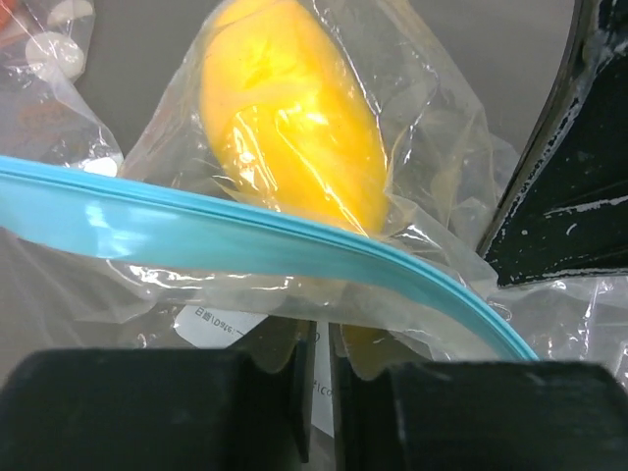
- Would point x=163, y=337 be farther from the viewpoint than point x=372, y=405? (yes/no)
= yes
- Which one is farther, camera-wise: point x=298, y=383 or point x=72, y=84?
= point x=72, y=84
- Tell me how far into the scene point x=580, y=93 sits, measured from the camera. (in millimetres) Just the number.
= 89
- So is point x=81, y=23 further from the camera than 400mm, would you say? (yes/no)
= no
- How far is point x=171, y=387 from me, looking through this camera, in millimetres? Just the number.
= 32
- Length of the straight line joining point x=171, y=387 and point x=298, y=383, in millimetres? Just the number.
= 43
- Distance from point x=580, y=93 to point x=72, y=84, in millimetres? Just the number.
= 237
